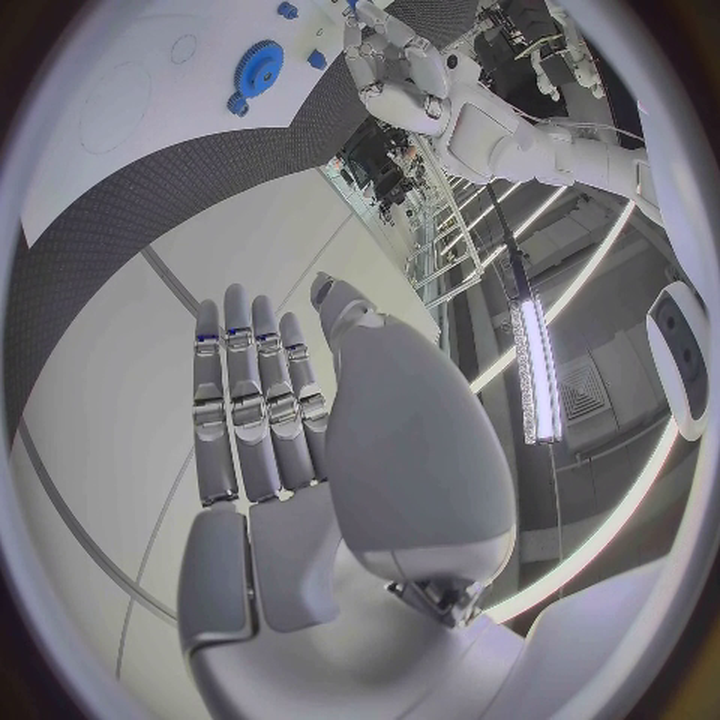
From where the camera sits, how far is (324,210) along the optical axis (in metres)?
1.291

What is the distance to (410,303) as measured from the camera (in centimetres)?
143.8

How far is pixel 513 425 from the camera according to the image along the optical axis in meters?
1.339

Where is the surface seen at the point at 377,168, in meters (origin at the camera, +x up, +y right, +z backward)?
(1.361, 0.212, -1.499)

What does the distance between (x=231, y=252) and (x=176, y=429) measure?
2.878 ft

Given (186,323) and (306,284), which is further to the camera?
(306,284)

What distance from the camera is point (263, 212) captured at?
3.557ft

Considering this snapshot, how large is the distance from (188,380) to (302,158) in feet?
3.441

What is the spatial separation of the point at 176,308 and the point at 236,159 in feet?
3.162

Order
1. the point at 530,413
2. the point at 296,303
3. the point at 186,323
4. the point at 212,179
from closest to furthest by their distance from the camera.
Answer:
the point at 212,179, the point at 530,413, the point at 186,323, the point at 296,303

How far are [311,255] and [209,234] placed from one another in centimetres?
66.0

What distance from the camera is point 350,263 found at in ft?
4.341

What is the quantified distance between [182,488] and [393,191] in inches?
100.37

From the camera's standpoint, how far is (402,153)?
1472mm

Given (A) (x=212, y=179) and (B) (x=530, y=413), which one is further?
(B) (x=530, y=413)

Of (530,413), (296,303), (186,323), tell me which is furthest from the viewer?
(296,303)

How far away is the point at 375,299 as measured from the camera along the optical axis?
1.361m

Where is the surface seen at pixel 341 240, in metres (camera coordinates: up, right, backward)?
(0.654, -0.084, -1.305)

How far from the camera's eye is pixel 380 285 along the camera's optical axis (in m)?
1.374

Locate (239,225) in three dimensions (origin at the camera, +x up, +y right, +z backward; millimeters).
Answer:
(651, -692, -1017)

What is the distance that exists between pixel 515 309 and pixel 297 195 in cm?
135.6

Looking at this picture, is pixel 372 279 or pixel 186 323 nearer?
pixel 186 323

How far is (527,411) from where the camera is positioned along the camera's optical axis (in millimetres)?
448
